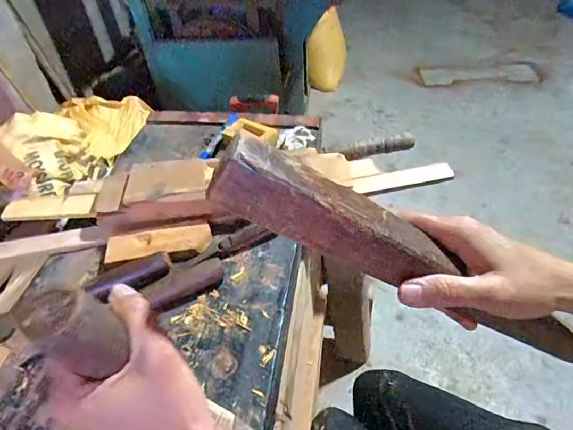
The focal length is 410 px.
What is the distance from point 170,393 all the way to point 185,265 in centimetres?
38.0

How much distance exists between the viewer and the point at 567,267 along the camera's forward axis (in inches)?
11.26

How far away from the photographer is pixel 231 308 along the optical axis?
560 millimetres

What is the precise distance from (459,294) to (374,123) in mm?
1872

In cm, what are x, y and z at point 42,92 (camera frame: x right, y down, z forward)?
(-89.9, -45.3, 151.4)

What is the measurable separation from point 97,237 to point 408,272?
53.5 centimetres

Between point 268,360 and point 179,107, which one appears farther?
point 179,107

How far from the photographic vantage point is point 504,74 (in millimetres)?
2351

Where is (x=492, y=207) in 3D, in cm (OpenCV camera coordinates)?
(78.8, -2.7, 155.3)

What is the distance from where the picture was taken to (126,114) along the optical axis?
1.45 meters

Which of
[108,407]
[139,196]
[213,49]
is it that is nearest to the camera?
[108,407]

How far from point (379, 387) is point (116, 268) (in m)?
0.45

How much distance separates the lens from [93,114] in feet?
4.72

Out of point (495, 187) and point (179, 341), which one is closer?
point (179, 341)

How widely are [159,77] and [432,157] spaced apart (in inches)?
53.61

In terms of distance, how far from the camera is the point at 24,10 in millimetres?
1538

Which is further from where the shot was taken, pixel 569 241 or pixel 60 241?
pixel 569 241

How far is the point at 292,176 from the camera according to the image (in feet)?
0.80

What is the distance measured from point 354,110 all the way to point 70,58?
152.8 centimetres

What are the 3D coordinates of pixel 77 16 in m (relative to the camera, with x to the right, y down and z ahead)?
(-1.030, -0.979, 2.024)

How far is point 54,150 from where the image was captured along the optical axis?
1154 millimetres

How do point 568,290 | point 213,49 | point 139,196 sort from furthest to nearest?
point 213,49
point 139,196
point 568,290

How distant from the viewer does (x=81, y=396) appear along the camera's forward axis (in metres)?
0.23
